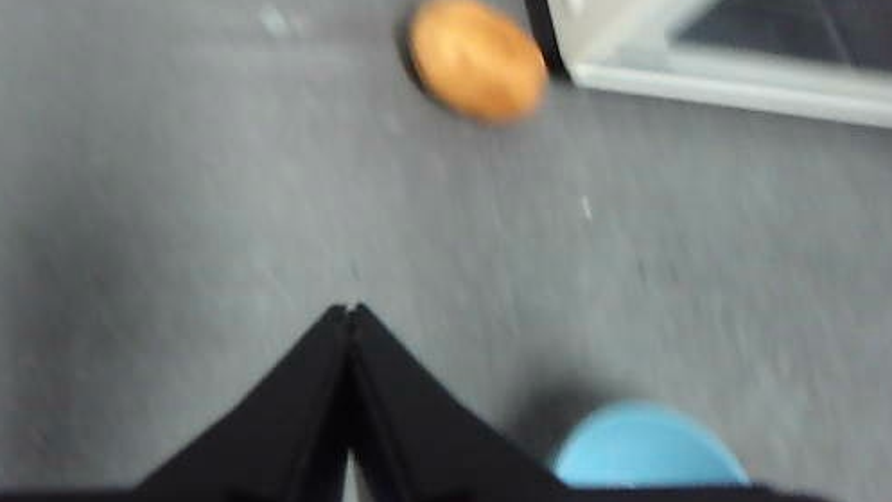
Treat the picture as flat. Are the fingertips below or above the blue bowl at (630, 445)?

above

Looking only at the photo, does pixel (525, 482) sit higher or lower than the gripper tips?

lower

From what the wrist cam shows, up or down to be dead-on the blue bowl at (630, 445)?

down

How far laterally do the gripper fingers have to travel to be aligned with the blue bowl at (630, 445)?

right 14.1 cm

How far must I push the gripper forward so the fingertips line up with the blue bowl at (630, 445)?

23.1 cm

